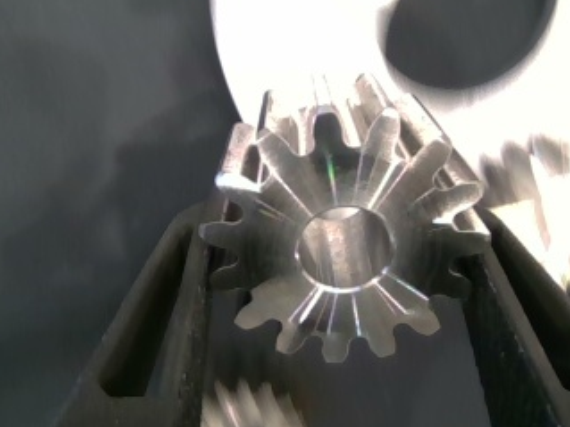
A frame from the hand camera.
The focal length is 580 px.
Of pixel (533, 283) and pixel (63, 149), the shallower in depth is pixel (533, 283).
From the camera, pixel (528, 142) is more distant than the larger gear located at (342, 254) by 7.5 cm.
The camera is separated from pixel (460, 75) by 17.3 cm.
From the look of it, pixel (385, 124) is 9.3 cm from the camera.
The estimated depth of pixel (288, 161) from the camera is 9.5 cm.
The camera depth at pixel (490, 308) is 9.3 cm.
The larger gear located at (342, 254) lies at a distance from pixel (490, 308) of about 2.6 cm.
